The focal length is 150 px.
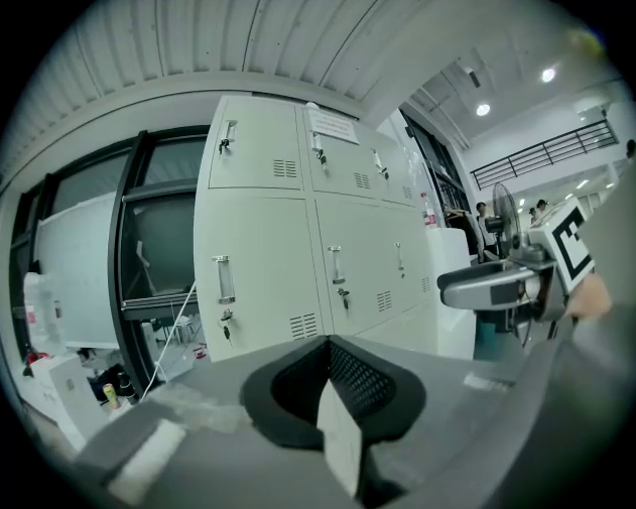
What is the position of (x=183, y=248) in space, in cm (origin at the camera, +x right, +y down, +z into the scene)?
(-95.5, -4.7, 88.8)

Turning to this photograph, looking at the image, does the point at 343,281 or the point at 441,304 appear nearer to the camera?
the point at 343,281

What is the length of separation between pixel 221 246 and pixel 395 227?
1.927 feet

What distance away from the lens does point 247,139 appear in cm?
37.8

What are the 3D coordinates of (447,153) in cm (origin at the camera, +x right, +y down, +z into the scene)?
(396.6, -317.2, 332.1)

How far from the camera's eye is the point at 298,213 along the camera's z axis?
40.6 cm

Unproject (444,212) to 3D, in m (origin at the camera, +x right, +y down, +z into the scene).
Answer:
(1.667, -0.569, 1.610)

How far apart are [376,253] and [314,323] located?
0.986ft

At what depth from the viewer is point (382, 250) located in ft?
1.67

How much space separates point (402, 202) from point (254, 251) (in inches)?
24.93

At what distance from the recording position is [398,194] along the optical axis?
606mm

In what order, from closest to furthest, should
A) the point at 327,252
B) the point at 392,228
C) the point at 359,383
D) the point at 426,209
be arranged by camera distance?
the point at 359,383 → the point at 327,252 → the point at 392,228 → the point at 426,209

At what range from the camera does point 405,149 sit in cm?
84.5

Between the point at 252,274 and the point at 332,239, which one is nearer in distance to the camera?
the point at 252,274

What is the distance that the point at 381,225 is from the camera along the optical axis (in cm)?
52.5

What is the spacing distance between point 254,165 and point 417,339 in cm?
87.3

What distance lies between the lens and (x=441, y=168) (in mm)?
2574

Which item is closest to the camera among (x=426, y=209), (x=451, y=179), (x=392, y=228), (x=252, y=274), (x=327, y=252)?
(x=252, y=274)

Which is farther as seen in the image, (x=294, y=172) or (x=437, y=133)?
(x=437, y=133)

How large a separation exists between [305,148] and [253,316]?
52.6 centimetres

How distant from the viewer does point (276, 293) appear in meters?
0.35

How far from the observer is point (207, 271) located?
29.6cm

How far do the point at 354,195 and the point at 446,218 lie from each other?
6.315 ft
